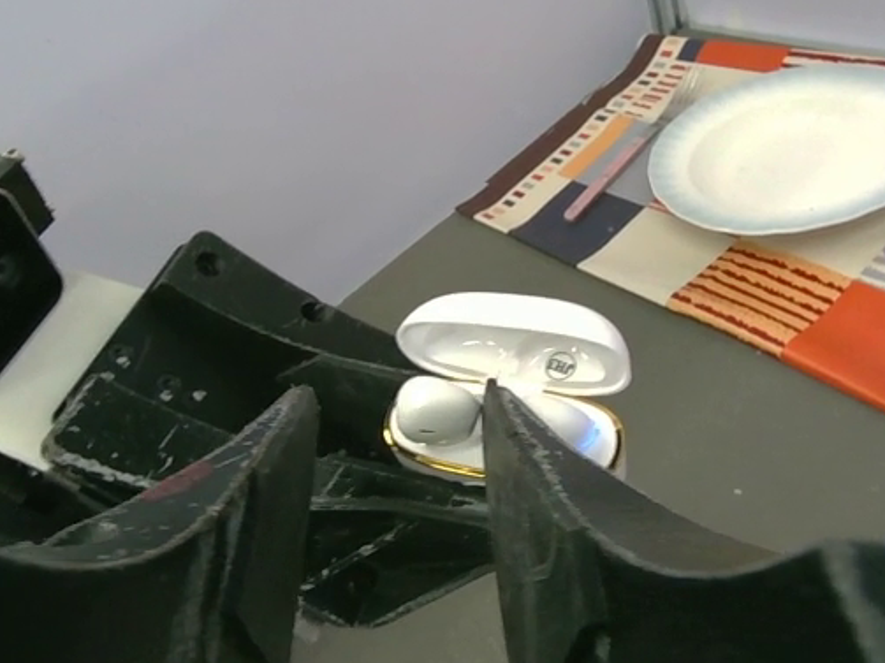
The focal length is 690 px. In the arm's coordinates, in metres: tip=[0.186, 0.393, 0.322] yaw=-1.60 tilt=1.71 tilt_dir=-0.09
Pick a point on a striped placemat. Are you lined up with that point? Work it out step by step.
Striped placemat: pixel (870, 301)
Going straight down, the gripper lands at: (416, 428)
Error right in the picture ≈ 0.216 m
Error up in the picture ≈ 0.247 m
Picture right, in the arm's axes = (cos(yaw), sin(yaw)) = (cos(-1.60), sin(-1.60)) = (-0.029, -1.000)
Picture up, in the arm's axes = (-sin(yaw), cos(yaw)) = (1.000, -0.029)
Move = error right · picture right + error up · picture up = 0.216 · (-0.029, -1.000) + 0.247 · (1.000, -0.029) = (0.241, -0.223) m
Target = tip + move = (0.186, 0.393) + (0.241, -0.223) = (0.427, 0.170) m
Distance to move = √(0.241² + (-0.223)²) = 0.328 m
Lined up (within 0.02 m)? 0.328 ≥ 0.02, so no
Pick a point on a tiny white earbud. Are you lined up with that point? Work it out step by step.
Tiny white earbud: pixel (437, 410)
Going straight down, the gripper lands at: (416, 428)
Error right in the picture ≈ 0.005 m
Error up in the picture ≈ 0.002 m
Picture right, in the arm's axes = (cos(yaw), sin(yaw)) = (cos(-1.60), sin(-1.60)) = (-0.029, -1.000)
Picture up, in the arm's axes = (-sin(yaw), cos(yaw)) = (1.000, -0.029)
Move = error right · picture right + error up · picture up = 0.005 · (-0.029, -1.000) + 0.002 · (1.000, -0.029) = (0.002, -0.005) m
Target = tip + move = (0.186, 0.393) + (0.002, -0.005) = (0.188, 0.388) m
Distance to move = √(0.002² + (-0.005)²) = 0.005 m
Lined up (within 0.02 m)? 0.005 < 0.02, so yes
